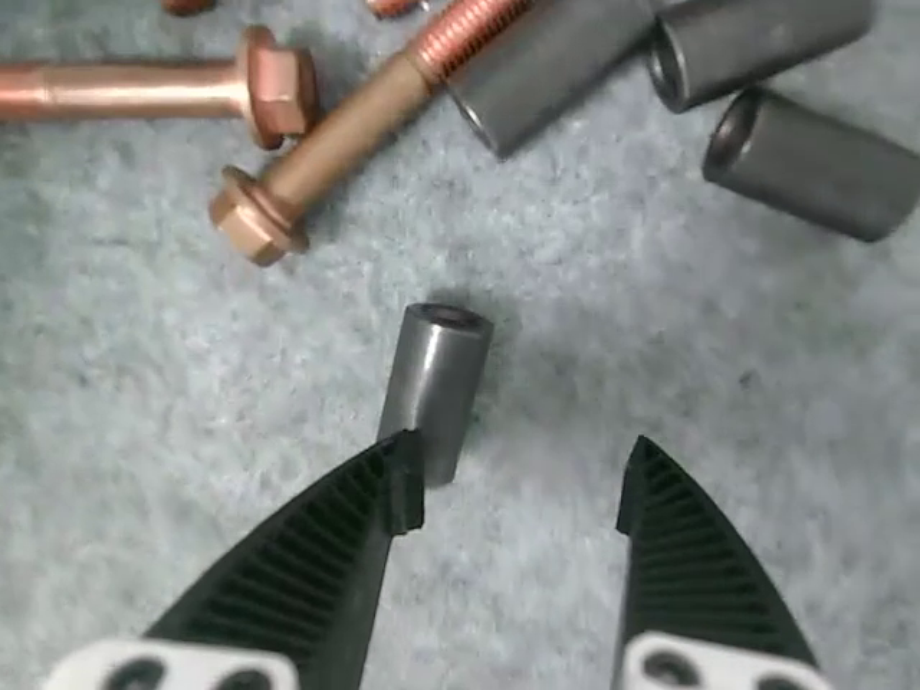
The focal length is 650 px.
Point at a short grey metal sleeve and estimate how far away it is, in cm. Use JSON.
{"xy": [787, 157], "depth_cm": 11.4}
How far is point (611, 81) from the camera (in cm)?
12.5
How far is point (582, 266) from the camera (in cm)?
13.4
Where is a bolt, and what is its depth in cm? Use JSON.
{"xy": [266, 86], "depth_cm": 10.9}
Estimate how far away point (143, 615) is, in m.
0.155
